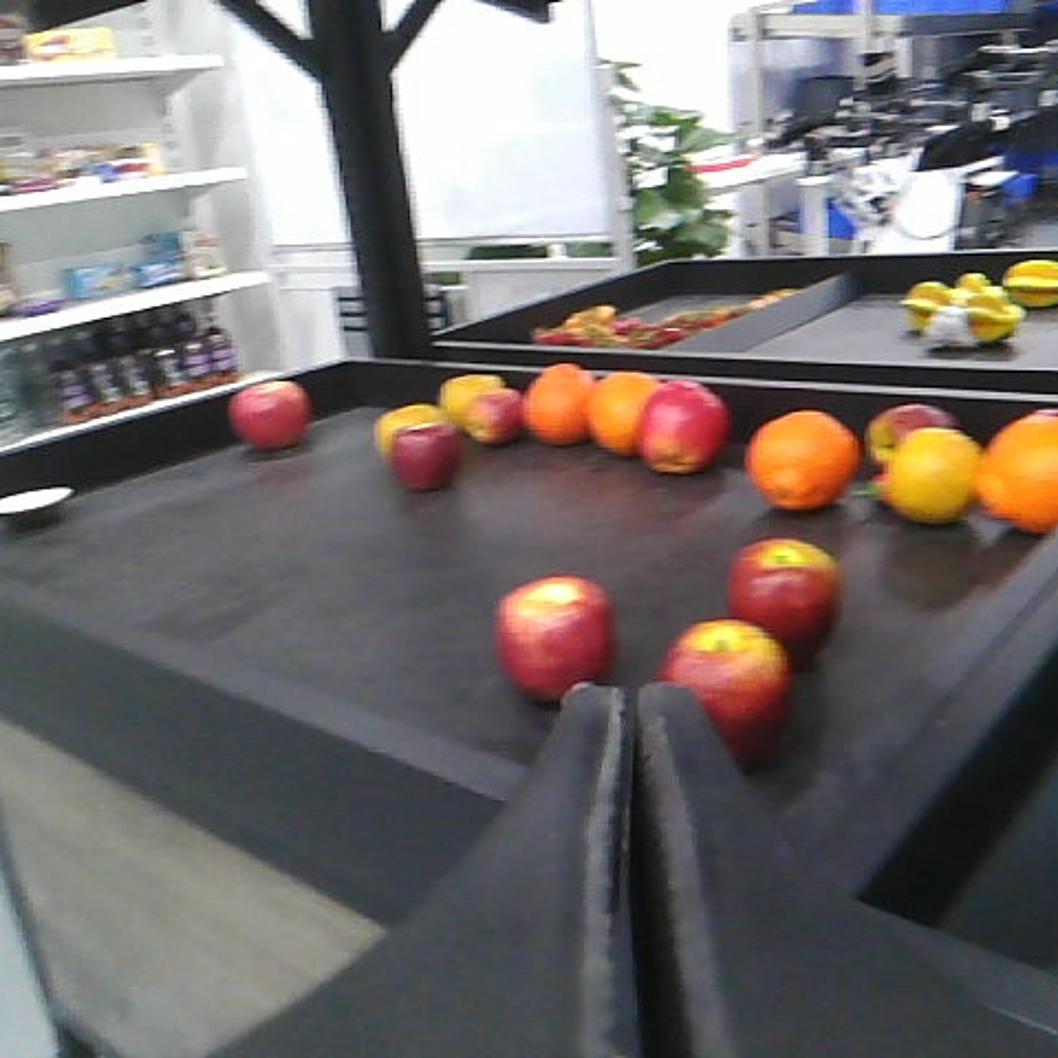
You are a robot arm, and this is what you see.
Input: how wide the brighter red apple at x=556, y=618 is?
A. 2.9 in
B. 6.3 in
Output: A.
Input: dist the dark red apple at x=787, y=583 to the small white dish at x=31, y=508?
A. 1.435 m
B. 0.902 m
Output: B.
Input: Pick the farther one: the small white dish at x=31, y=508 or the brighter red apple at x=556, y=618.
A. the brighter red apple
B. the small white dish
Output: B.
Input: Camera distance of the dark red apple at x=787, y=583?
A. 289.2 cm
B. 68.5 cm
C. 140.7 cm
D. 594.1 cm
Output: B.
